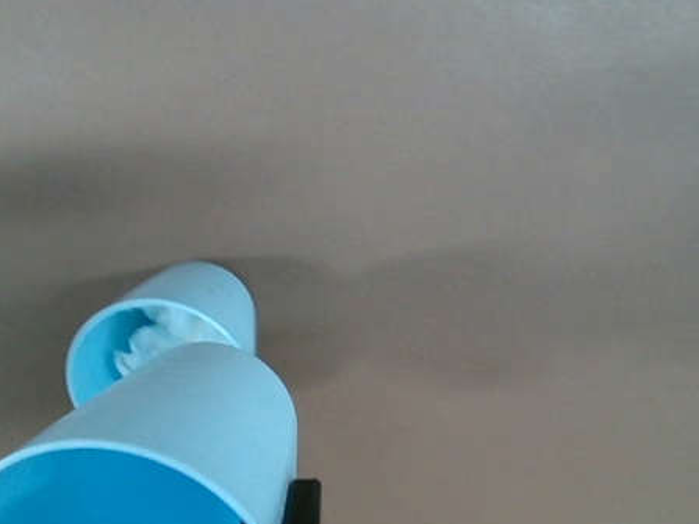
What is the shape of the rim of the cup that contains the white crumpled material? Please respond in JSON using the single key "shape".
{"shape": "round"}
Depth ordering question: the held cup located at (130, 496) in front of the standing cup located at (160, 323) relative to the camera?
yes
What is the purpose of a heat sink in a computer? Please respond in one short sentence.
A heat sink draws heat away from components such as the processor to keep them cool.
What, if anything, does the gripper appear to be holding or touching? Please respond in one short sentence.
The gripper appears to be holding or touching the nearer blue cup.
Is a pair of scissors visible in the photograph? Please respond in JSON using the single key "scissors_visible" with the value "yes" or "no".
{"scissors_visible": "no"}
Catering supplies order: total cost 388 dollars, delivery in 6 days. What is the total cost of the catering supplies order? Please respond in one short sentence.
The total cost of the catering supplies order is 388 dollars.
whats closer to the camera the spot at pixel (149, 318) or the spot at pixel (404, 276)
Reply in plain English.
The spot at pixel (149, 318) is closer to the camera.
